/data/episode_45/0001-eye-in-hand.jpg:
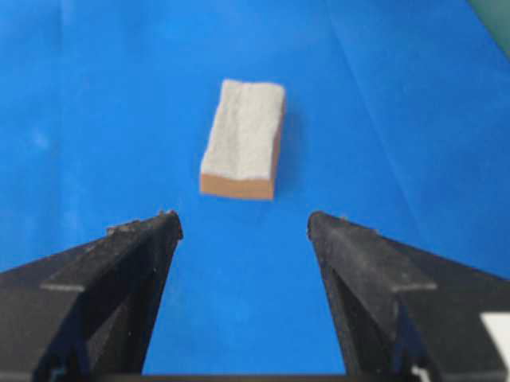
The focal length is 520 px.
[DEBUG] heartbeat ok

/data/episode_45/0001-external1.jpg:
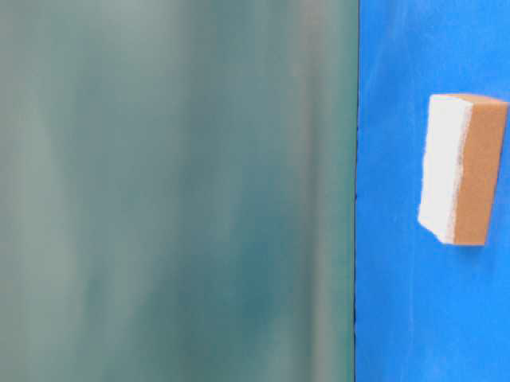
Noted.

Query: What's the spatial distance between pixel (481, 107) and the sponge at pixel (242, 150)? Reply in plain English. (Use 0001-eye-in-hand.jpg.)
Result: Straight line: 9.2 inches.
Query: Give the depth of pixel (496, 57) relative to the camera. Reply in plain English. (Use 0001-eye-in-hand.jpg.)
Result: That's 20.4 inches.
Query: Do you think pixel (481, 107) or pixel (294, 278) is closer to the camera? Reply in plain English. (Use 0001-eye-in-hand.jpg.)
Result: Pixel (294, 278) is nearer.
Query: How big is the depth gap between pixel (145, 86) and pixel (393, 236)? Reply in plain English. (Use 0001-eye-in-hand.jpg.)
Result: Roughly 3.7 inches farther from the camera.
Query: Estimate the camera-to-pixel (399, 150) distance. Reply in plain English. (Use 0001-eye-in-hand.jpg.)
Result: Pixel (399, 150) sits about 17.8 inches away.
